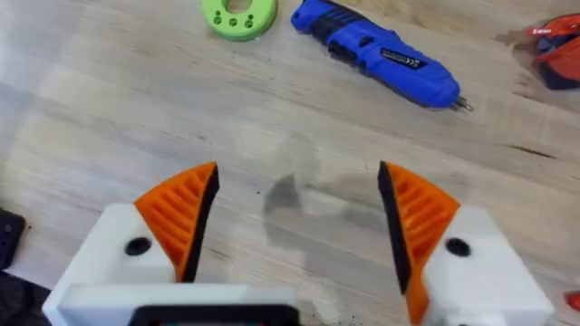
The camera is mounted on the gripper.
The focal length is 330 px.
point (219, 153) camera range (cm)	40.8
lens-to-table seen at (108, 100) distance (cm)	42.1
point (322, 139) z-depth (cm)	40.0
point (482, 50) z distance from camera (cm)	39.1
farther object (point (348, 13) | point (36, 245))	point (36, 245)
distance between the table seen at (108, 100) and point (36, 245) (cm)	20.6
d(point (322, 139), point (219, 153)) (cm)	12.7
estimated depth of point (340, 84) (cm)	40.1
